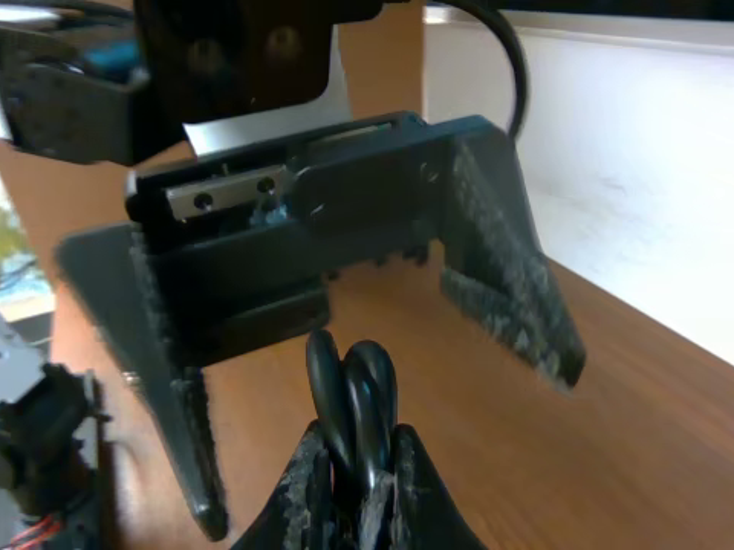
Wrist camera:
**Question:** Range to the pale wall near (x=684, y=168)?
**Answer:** 62.5 cm

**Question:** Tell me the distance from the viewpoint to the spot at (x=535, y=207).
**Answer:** 88.8 cm

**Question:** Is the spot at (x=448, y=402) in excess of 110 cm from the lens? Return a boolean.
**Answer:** false

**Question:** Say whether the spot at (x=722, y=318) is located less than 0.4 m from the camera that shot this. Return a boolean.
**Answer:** false

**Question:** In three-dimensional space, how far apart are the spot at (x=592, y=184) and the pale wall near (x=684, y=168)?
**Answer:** 14.9 cm

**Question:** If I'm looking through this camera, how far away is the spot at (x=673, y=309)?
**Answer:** 69.1 cm

